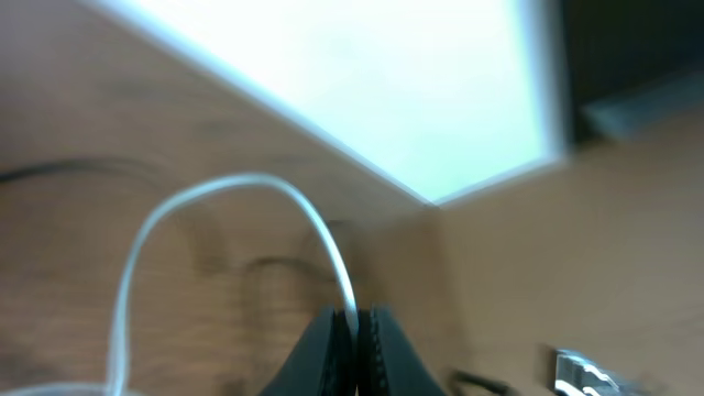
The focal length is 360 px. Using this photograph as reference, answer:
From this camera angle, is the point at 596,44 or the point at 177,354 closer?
the point at 177,354

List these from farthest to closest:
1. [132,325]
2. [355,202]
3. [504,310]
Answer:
1. [504,310]
2. [355,202]
3. [132,325]

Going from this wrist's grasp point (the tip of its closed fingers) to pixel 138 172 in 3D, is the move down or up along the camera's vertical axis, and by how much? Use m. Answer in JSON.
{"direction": "up", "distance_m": 0.057}

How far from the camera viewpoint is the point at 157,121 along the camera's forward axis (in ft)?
1.143

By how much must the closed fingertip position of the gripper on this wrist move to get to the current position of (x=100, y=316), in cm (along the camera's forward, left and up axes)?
(15.5, 17.9, -5.0)

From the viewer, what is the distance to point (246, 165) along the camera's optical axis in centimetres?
43.9

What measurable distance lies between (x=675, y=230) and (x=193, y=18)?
987 millimetres

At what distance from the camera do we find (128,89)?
332 millimetres

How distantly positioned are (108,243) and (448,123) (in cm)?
57.5

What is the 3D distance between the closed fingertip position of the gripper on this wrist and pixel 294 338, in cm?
34.2

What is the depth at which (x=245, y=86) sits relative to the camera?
490mm

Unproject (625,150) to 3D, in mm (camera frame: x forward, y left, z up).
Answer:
(846, -648, 116)

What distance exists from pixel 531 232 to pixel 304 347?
0.966 m

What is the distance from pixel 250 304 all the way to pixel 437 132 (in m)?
0.488

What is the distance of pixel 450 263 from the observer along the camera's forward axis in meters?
1.007

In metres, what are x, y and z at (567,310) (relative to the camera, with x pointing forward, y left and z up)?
(0.836, -0.501, -0.265)

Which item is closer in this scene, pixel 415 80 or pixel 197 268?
pixel 197 268

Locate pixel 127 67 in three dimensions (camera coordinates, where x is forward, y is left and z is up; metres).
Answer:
(0.339, 0.218, 0.125)

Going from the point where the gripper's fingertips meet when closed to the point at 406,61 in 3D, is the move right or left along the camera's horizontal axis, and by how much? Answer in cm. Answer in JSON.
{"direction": "right", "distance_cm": 7.4}

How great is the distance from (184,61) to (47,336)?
30.7cm

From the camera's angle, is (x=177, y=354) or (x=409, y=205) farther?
(x=409, y=205)

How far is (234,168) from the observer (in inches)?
16.55

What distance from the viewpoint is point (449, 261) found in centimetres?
101.0

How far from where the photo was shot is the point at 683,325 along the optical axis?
72.6cm

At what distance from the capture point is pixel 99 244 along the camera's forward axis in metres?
0.266

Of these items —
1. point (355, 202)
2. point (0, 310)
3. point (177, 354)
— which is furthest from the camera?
point (355, 202)

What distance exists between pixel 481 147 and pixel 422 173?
0.144m
